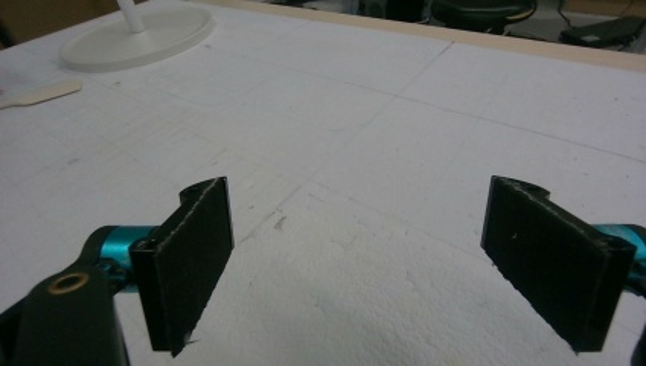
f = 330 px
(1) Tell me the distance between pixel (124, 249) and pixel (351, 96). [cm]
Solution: 25.8 centimeters
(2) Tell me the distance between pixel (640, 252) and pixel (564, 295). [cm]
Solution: 1.7 centimeters
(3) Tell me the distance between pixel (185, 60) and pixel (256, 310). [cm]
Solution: 34.5 centimeters
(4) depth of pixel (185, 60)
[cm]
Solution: 40.0 centimeters
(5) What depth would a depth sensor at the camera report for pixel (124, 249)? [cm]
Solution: 7.2 centimeters
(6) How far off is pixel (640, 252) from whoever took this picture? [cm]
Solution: 6.8 centimeters
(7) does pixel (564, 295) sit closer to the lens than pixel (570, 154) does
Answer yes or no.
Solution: yes
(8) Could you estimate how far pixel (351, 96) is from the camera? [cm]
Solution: 30.2 centimeters
